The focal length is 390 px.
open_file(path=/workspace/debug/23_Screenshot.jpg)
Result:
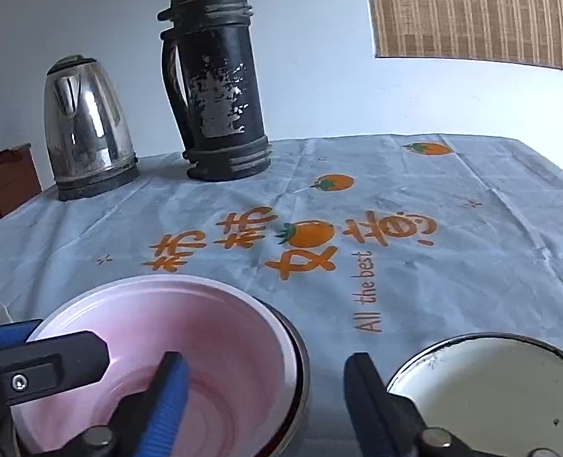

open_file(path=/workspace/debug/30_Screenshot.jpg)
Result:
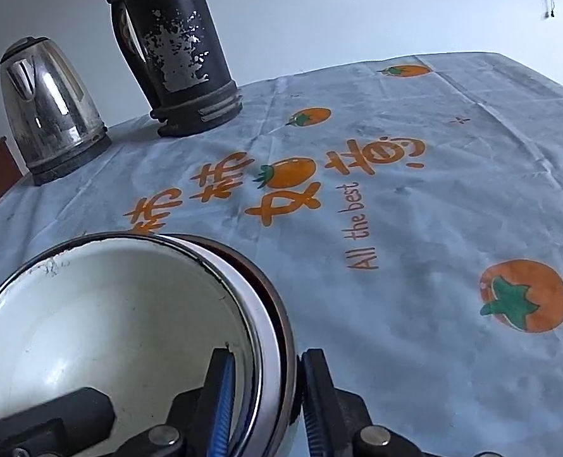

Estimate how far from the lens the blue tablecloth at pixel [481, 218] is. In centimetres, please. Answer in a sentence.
The range from the camera to the blue tablecloth at pixel [481, 218] is 23.3 centimeters.
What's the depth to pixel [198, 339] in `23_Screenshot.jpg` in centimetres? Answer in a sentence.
Pixel [198, 339] in `23_Screenshot.jpg` has a depth from the camera of 17.6 centimeters.
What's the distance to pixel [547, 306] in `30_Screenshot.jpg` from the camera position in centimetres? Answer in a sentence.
The distance between the camera and pixel [547, 306] in `30_Screenshot.jpg` comes out to 16.3 centimeters.
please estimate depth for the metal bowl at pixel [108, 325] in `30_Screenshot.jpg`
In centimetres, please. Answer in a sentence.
The camera sees the metal bowl at pixel [108, 325] in `30_Screenshot.jpg` at a depth of 14.5 centimeters.
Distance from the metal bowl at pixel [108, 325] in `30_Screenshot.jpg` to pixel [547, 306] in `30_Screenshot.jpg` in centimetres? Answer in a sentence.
The segment joining pixel [547, 306] in `30_Screenshot.jpg` and the metal bowl at pixel [108, 325] in `30_Screenshot.jpg` has a length of 21.0 centimeters.
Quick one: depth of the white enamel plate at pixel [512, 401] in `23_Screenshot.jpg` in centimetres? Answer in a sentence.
The distance between the camera and the white enamel plate at pixel [512, 401] in `23_Screenshot.jpg` comes out to 14.6 centimeters.
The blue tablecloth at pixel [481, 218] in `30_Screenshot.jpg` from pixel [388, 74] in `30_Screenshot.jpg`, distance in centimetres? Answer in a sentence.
The distance from the blue tablecloth at pixel [481, 218] in `30_Screenshot.jpg` to pixel [388, 74] in `30_Screenshot.jpg` is 40.3 centimeters.
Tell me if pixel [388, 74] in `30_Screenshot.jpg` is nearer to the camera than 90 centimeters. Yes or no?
Yes.
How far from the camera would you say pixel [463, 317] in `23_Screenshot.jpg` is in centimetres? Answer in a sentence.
Seen from the camera, pixel [463, 317] in `23_Screenshot.jpg` lies at a depth of 23.7 centimeters.
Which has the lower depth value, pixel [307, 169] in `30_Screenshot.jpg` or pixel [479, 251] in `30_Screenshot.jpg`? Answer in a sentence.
The nearer to the camera, of pixel [307, 169] in `30_Screenshot.jpg` and pixel [479, 251] in `30_Screenshot.jpg`, is pixel [479, 251] in `30_Screenshot.jpg`.
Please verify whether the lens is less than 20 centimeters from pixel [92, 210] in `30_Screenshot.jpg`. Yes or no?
No.
